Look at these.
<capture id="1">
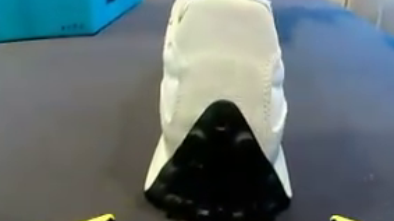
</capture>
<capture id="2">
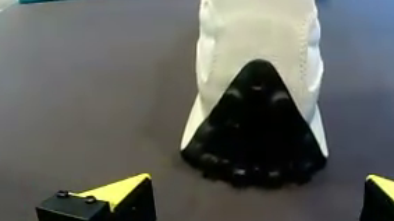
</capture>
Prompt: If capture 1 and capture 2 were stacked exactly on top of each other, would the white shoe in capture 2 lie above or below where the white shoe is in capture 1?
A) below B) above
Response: B)

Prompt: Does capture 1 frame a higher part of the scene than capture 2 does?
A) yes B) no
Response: A)

